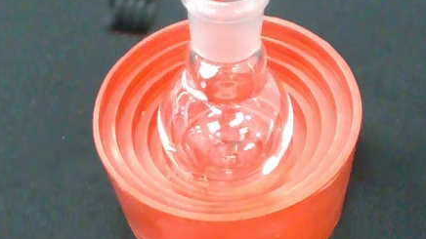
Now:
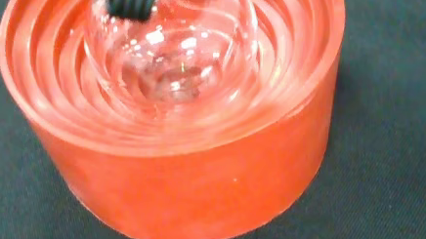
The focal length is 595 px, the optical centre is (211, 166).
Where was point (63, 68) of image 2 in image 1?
[138, 142]
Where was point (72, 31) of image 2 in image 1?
[143, 113]
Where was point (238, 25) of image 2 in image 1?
[278, 113]
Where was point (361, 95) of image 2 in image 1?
[370, 159]
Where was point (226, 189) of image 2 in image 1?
out of view
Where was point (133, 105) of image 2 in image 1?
[194, 173]
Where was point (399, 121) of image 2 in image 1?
[402, 182]
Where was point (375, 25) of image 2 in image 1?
[381, 100]
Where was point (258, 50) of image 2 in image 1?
[292, 130]
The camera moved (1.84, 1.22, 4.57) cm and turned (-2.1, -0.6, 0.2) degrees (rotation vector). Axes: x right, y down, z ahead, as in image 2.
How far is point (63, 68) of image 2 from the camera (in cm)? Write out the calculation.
In image 1: (138, 142)
Lens distortion: small
Corrected for the turn = (138, 142) rotated by (2.1, 0.6, -0.2) degrees = (144, 120)
Shift in x = 144 - 63 = 81 px
Pixels from centre = 144 - 211 = -67 px
Depth = (focal length × move right - pixels from centre × move ahead) / shift = (595 × 1.84 - (-67) × 4.57) / 81 = (1094.8 - (-306.19)) / 81 = 1400.99 / 81 = 17.3 cm
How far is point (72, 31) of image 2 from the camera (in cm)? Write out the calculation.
In image 1: (143, 113)
Lens distortion: small
Corrected for the turn = (143, 113) rotated by (2.1, 0.6, -0.2) degrees = (149, 91)
Shift in x = 149 - 72 = 77 px
Pixels from centre = 149 - 211 = -62 px
Depth = (focal length × move right - pixels from centre × move ahead) / shift = (595 × 1.84 - (-62) × 4.57) / 77 = (1094.8 - (-283.34)) / 77 = 1378.14 / 77 = 17.9 cm
